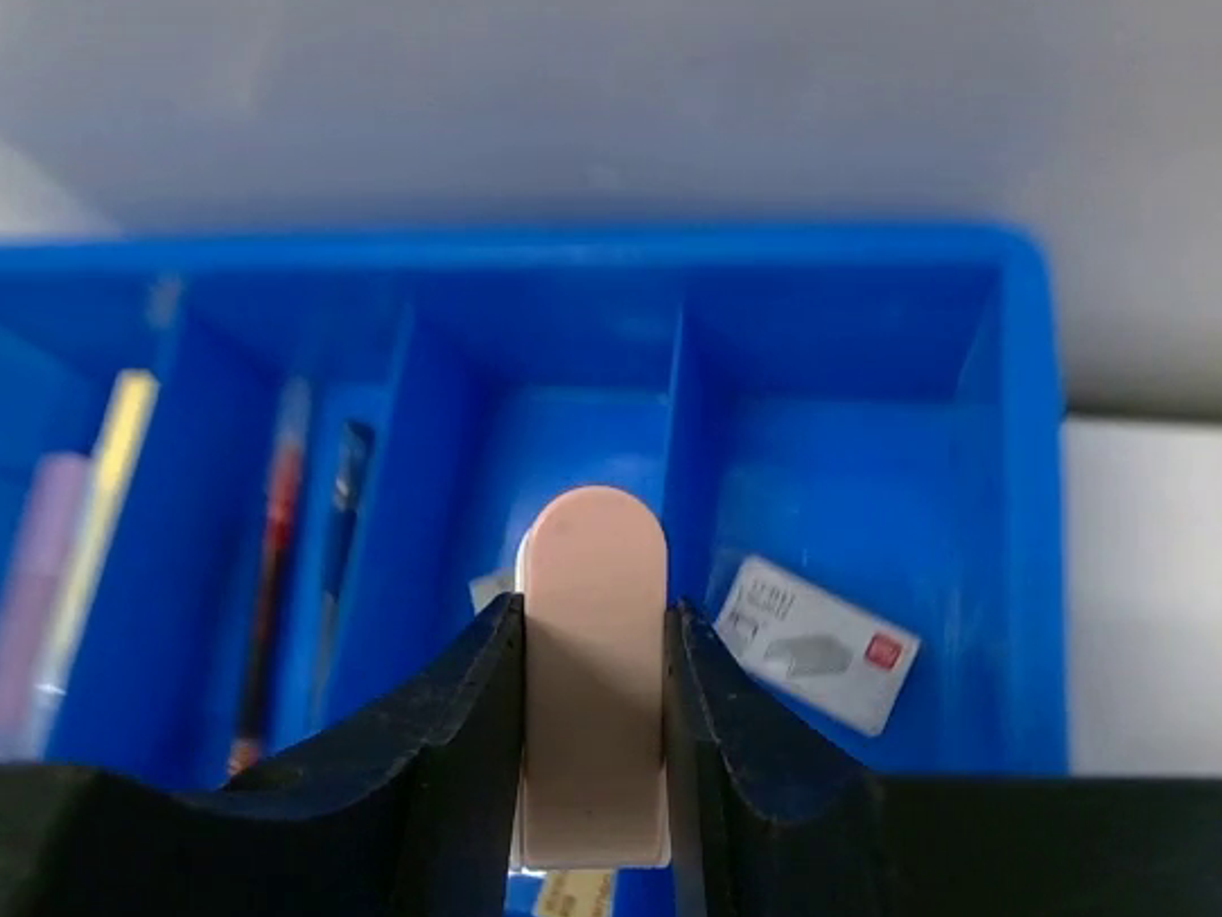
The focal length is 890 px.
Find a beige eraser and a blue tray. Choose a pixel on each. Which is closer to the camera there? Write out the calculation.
Beige eraser: pixel (592, 556), depth ≈ 13.0 cm
Blue tray: pixel (827, 400), depth ≈ 29.2 cm
Comparison: 13.0 < 29.2
Answer: beige eraser
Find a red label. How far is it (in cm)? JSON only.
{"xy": [884, 649], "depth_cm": 24.8}
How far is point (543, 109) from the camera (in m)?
0.21
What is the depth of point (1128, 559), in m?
0.26
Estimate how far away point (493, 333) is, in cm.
27.6
